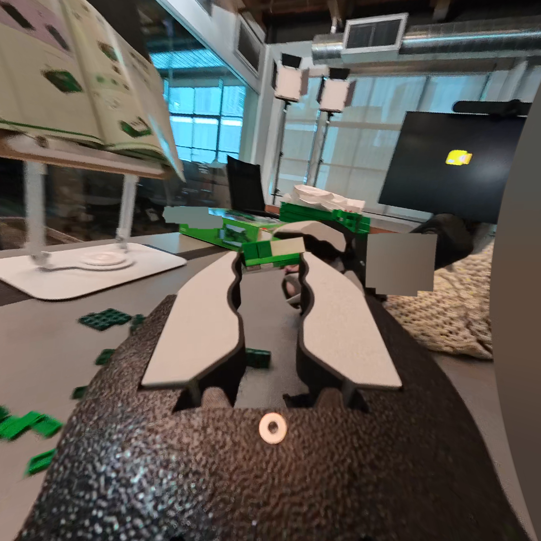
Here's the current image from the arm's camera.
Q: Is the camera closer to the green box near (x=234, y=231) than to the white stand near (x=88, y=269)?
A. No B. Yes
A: A
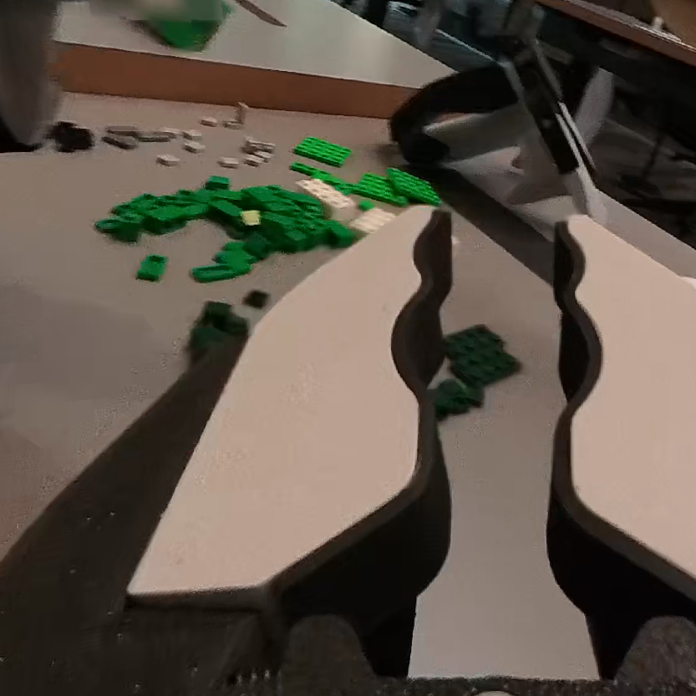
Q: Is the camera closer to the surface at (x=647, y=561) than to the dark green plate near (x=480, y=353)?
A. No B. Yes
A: B
